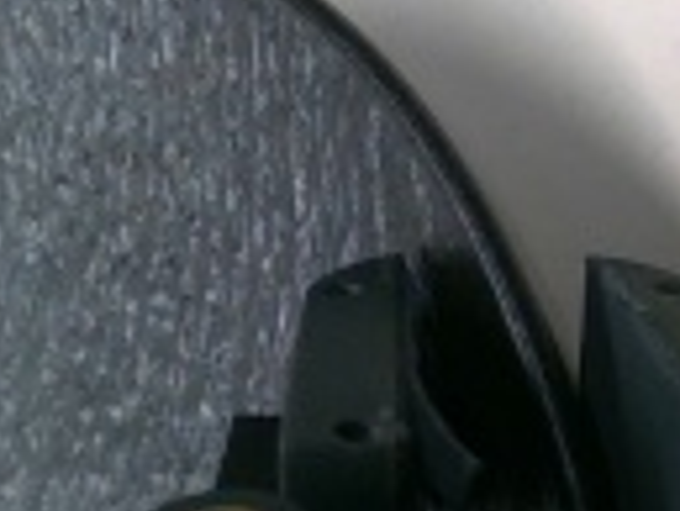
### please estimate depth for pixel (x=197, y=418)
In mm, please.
about 148 millimetres

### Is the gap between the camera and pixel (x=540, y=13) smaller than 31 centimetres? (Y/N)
Y

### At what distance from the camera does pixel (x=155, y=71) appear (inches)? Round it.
about 6 inches

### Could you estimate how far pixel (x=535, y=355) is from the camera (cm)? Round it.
about 9 centimetres

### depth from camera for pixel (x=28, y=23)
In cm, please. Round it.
about 17 centimetres

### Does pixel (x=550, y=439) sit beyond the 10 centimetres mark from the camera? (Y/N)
N

